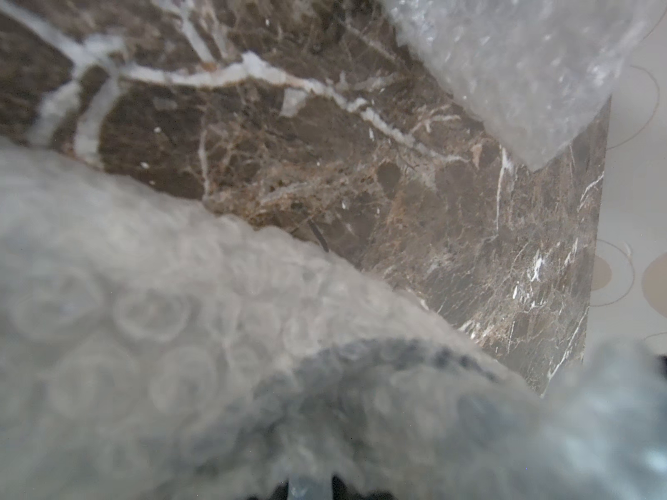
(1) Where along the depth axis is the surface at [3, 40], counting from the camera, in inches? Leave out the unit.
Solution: 2.2
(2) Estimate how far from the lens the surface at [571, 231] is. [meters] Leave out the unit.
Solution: 0.338
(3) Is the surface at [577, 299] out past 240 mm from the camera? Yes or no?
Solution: Yes
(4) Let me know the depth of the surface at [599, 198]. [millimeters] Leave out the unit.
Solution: 394
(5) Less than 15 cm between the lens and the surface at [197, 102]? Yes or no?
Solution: Yes
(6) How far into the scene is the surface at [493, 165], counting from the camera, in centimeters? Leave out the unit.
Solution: 20.4
